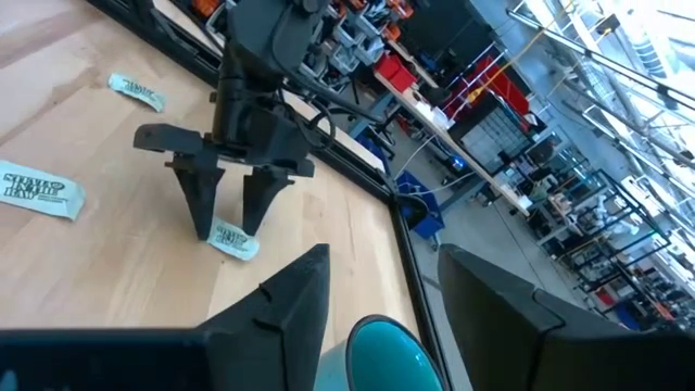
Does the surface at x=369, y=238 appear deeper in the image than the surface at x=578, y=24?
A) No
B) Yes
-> A
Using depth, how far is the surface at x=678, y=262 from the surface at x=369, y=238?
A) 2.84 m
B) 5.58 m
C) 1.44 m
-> B
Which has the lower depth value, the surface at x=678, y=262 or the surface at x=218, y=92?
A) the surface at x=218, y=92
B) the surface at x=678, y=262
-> A
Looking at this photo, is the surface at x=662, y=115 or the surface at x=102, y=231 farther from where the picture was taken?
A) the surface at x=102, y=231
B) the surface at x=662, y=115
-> B
